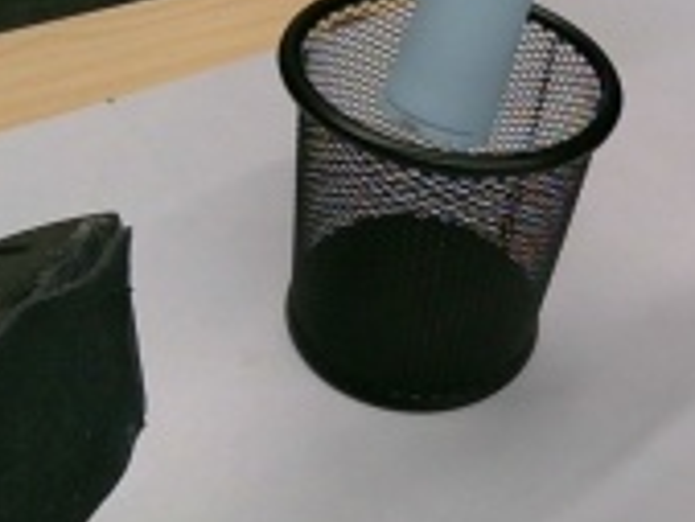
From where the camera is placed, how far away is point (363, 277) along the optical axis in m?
0.24

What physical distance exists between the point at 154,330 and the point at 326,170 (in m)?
0.10

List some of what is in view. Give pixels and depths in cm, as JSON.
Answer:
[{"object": "cup", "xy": [437, 265], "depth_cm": 23.2}]

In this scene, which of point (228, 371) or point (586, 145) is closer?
point (586, 145)

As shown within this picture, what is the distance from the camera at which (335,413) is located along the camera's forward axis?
27.3cm

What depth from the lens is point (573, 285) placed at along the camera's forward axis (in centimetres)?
31.4

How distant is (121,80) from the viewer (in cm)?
42.6

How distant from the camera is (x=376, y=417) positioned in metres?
0.27

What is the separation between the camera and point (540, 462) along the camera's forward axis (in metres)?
0.26

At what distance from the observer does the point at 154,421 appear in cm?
26.9

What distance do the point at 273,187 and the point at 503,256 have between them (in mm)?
133

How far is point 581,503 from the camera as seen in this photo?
0.25 meters

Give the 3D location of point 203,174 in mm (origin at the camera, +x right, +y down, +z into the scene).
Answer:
(-52, -32, 349)

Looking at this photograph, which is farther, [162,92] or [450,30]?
[162,92]

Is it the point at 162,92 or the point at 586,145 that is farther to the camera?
the point at 162,92

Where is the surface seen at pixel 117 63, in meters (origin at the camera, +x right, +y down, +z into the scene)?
(-0.103, -0.091, 0.435)

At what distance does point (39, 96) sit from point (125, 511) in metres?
0.23

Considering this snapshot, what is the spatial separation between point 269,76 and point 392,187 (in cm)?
19.6
